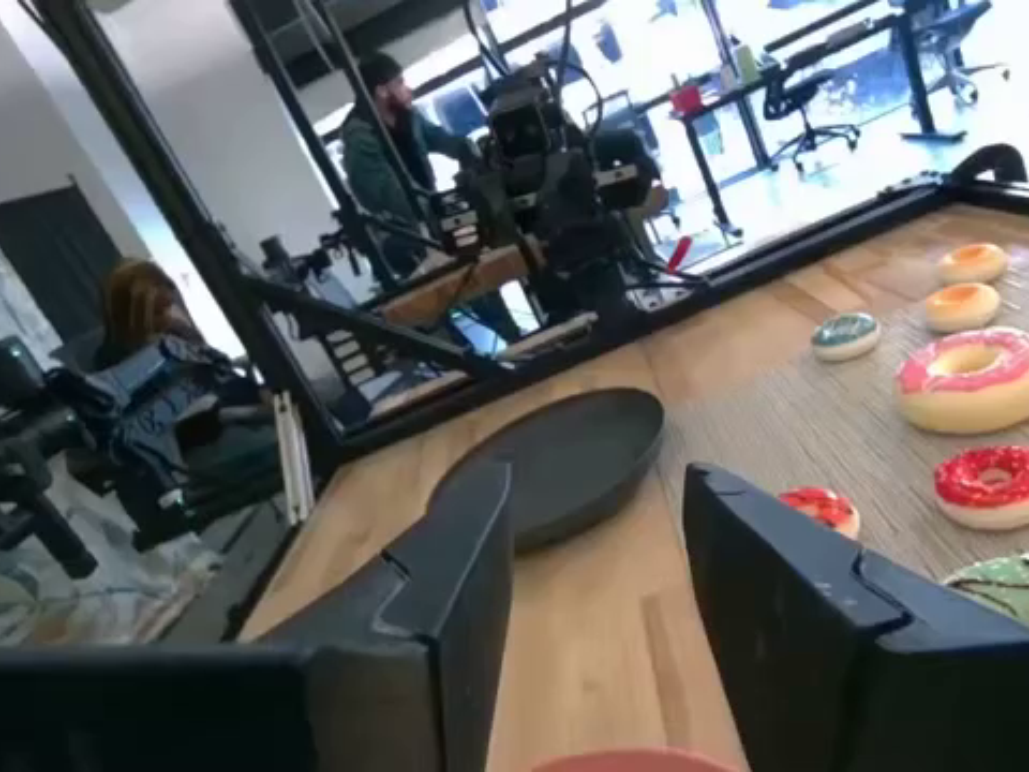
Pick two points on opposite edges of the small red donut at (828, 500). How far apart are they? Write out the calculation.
Physical size ≈ 3.7 cm
Opposite edges: (792, 489), (859, 524)
Size in pixels = √((859 - 792)² + (524 - 489)²) = 76 px
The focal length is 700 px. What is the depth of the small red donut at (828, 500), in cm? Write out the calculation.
Depth = focal length · physical size / size in pixels = 700 · 3.7 / 76 = 34.1 cm
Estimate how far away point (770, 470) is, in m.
0.433
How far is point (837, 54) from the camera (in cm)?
394.0
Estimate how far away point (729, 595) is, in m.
0.088
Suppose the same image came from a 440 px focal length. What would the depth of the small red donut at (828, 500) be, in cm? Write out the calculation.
Depth = focal length · physical size / size in pixels = 440 · 3.7 / 76 = 21.4 cm
